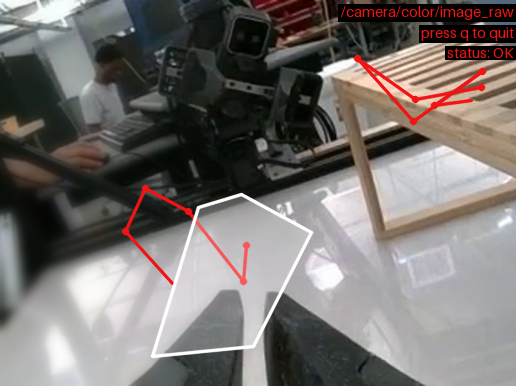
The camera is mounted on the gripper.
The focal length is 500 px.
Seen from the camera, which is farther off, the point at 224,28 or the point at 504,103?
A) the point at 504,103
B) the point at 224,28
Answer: B
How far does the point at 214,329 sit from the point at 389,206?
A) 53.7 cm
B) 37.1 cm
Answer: A
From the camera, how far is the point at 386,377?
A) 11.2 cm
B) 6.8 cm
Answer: B
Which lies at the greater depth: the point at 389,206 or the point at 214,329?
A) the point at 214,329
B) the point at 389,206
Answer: B
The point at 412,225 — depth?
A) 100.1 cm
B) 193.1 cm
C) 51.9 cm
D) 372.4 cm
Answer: C
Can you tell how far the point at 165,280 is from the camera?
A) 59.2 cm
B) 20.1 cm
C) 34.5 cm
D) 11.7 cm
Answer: A
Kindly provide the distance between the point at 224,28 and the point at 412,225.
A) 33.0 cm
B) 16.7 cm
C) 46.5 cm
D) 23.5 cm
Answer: A
